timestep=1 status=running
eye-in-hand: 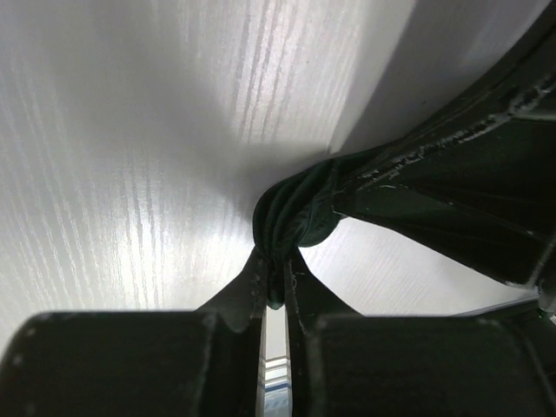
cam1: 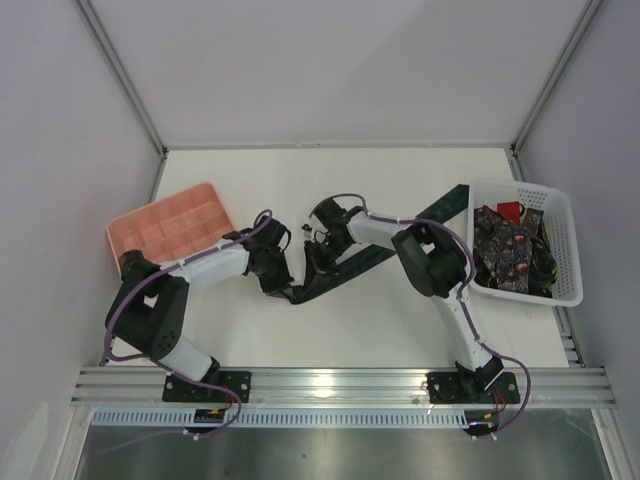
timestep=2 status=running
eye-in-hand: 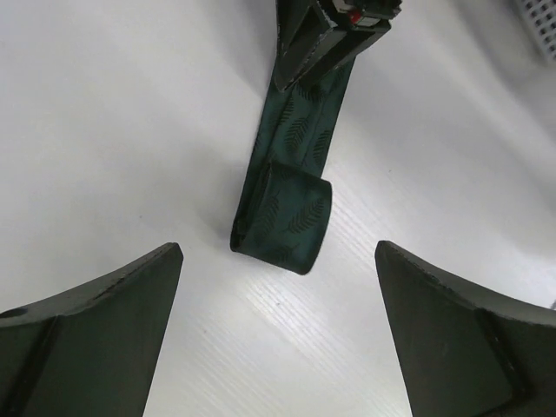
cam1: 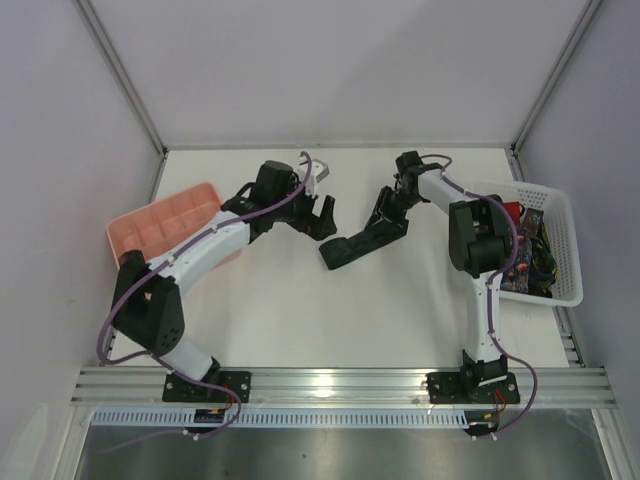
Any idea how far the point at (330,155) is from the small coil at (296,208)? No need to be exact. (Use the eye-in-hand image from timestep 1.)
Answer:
3 cm
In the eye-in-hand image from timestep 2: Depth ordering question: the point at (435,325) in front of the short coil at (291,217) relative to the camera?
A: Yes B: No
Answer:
A
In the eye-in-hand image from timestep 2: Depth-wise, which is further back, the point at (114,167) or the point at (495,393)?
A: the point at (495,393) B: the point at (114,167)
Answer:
B
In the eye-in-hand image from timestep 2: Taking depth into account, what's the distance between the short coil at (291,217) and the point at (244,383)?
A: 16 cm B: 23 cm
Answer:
A
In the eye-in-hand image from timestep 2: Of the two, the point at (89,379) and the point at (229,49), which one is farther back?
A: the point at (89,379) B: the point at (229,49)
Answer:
B
